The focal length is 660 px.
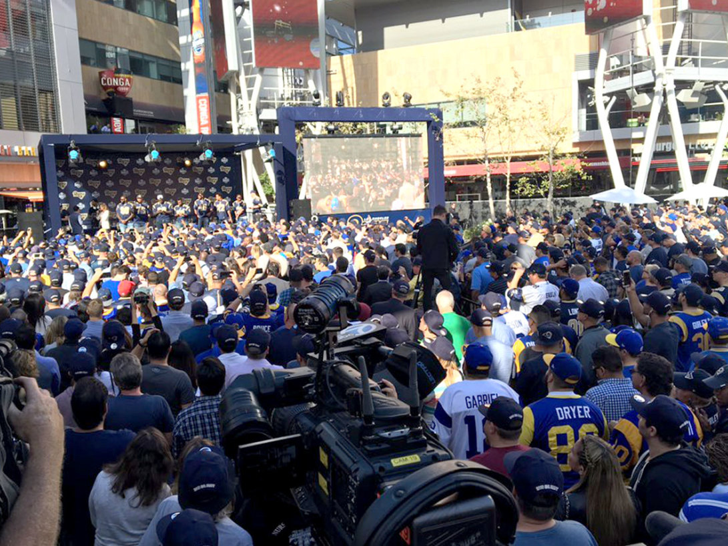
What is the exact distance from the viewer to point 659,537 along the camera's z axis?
201cm

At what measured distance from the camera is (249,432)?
2702 millimetres

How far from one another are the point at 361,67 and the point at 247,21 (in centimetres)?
1036

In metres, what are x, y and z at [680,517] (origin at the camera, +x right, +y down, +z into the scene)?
(1.48, 1.14, 3.09)

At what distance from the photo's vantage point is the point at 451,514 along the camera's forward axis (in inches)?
71.3

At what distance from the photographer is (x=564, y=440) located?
4064 millimetres

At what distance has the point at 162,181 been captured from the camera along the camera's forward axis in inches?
1126

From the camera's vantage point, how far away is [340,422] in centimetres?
241

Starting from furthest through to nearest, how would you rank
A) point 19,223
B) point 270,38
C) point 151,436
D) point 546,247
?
point 270,38 > point 19,223 > point 546,247 > point 151,436

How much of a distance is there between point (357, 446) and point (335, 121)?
23569 millimetres

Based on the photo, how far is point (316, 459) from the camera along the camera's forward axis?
8.05 feet

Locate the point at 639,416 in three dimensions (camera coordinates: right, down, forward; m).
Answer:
(1.63, 0.85, 3.92)

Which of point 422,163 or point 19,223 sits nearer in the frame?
point 19,223

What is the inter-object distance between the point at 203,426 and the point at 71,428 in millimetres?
788

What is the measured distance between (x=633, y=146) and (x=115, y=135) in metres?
29.4

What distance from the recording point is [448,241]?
955 centimetres

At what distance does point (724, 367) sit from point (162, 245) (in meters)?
12.8

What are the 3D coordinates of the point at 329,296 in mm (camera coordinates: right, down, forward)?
(-146, 102, 2830)

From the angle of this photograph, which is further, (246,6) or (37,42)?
(246,6)

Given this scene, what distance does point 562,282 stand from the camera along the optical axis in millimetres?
7324

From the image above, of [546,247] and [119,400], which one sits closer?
[119,400]

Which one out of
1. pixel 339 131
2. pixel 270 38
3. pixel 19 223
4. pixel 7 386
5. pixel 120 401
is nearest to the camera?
pixel 7 386

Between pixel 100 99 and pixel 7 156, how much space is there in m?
10.8
